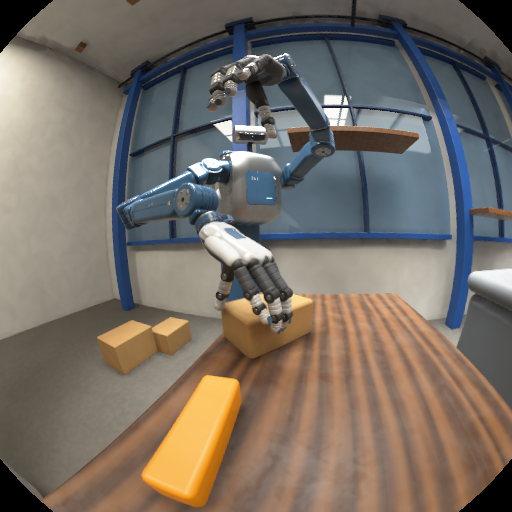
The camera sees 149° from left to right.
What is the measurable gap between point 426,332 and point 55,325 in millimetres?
3578

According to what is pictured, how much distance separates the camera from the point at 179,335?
1.641 metres

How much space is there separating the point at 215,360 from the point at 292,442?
0.252 metres

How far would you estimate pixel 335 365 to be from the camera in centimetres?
34.0

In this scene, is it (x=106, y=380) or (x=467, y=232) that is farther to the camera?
(x=467, y=232)

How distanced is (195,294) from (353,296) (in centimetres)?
208.8

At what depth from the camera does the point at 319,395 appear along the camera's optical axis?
264 millimetres

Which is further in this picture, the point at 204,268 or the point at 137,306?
the point at 137,306

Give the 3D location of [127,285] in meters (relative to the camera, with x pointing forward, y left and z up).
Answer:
(2.490, 1.923, -0.442)

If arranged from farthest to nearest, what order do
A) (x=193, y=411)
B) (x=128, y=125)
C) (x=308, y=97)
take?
(x=128, y=125)
(x=308, y=97)
(x=193, y=411)

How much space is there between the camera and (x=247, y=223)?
3.572 ft

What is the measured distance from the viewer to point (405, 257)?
1682 mm

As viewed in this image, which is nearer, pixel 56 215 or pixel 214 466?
pixel 214 466

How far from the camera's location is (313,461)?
13.9 cm

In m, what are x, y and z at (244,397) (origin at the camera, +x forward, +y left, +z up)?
(0.275, 0.020, -0.241)

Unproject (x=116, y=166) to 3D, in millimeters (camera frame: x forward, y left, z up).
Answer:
(2223, 2097, 1346)

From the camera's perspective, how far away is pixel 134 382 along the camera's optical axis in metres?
1.073

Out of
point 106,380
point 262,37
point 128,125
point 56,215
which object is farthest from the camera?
point 128,125

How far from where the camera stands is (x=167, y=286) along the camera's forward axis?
2.550 m

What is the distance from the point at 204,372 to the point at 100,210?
371.9 cm

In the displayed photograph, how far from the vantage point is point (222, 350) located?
428mm

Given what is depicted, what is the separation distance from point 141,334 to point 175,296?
116.2 centimetres

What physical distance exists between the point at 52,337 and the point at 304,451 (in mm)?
2886
